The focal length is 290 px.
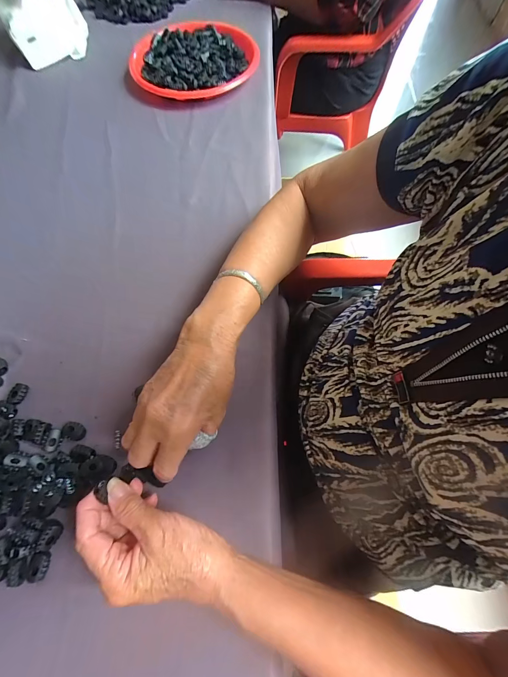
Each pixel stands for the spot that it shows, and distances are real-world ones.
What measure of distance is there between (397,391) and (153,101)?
60.7 cm

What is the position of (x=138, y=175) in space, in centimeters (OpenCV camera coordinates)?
(-17.1, -24.2, 43.5)

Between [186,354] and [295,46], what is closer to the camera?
[186,354]

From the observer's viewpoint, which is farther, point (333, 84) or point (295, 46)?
point (333, 84)

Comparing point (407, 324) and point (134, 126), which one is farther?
point (134, 126)

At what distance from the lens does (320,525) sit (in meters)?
0.355

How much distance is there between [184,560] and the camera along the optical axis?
0.217m

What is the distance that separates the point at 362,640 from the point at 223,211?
49.3cm

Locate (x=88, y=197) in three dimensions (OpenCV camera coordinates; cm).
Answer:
(-25.0, -21.4, 44.6)

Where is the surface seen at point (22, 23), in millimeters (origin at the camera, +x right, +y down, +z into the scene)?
(-409, -556, 519)

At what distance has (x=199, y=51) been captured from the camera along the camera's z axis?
0.534 metres

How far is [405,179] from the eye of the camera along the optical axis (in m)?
0.238

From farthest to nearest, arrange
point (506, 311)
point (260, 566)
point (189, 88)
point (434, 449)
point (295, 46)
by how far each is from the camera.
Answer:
point (295, 46) > point (189, 88) > point (260, 566) > point (434, 449) > point (506, 311)

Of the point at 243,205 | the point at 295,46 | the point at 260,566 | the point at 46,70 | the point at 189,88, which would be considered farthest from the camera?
the point at 295,46

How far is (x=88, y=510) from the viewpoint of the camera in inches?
9.21

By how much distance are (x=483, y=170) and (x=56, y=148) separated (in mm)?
580

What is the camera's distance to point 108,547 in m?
0.221

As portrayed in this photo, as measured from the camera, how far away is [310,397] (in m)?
0.324

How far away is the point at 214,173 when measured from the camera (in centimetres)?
44.9

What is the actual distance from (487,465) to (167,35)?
80.7 centimetres

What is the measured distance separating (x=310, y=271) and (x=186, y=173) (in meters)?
0.247

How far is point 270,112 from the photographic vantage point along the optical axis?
49.7cm

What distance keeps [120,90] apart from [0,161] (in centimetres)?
24.1
